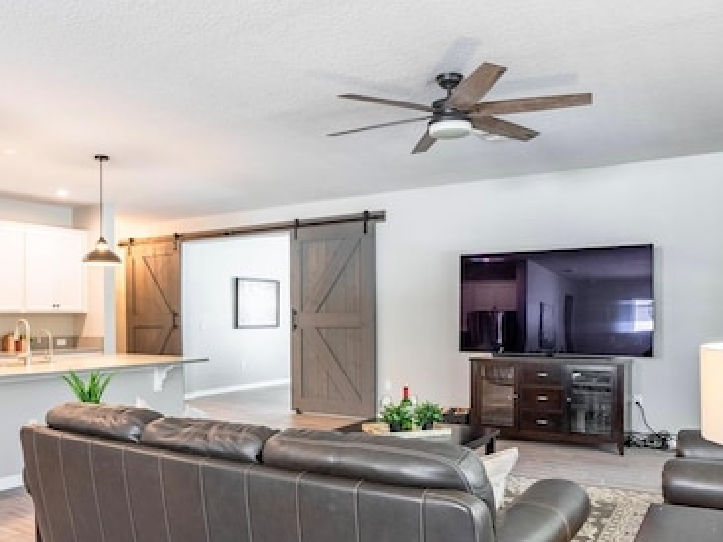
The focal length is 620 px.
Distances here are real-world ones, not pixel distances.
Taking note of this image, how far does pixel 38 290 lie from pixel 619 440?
6.19 metres

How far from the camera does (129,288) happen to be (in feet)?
30.2

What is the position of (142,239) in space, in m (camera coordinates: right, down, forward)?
(-3.27, -0.46, 9.04)

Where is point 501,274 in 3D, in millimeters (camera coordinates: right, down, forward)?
(1364, 59, 6255)

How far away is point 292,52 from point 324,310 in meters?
4.51

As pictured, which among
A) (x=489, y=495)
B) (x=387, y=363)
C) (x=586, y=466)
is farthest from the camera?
(x=387, y=363)

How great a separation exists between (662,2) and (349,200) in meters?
4.74

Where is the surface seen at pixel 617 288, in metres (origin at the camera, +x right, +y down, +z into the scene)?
(2.27, 0.18, 5.72)

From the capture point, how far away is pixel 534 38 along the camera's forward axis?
3.28m

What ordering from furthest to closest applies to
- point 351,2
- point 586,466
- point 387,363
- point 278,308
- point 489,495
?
point 278,308, point 387,363, point 586,466, point 351,2, point 489,495

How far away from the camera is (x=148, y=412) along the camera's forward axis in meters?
2.38

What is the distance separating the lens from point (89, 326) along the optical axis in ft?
24.0

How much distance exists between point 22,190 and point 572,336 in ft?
19.0

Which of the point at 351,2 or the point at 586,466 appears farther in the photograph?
the point at 586,466

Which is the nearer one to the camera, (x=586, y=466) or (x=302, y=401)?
(x=586, y=466)

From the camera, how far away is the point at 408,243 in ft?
23.4

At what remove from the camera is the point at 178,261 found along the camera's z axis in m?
8.70

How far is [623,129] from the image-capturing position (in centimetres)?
490

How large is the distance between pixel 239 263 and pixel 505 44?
24.2 feet

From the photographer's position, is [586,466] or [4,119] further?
[586,466]

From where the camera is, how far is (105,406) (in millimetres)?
2454

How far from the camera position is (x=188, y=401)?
343 inches

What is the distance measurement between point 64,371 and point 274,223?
12.7 feet
